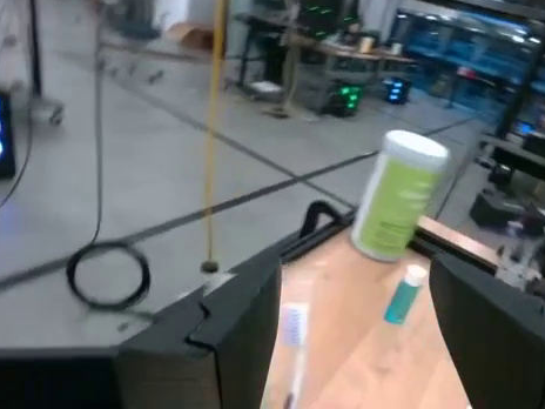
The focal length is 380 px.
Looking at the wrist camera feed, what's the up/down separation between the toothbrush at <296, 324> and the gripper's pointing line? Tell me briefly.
10.8 cm down.
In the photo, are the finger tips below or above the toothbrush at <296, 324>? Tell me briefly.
The finger tips appear above the toothbrush at <296, 324> in the photo.
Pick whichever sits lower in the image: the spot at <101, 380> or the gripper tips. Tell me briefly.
The spot at <101, 380> is lower in the image.
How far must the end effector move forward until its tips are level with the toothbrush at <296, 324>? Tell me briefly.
11.3 cm in the pointing direction.
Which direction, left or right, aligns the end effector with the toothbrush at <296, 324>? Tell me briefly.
Left for the toothbrush at <296, 324>.
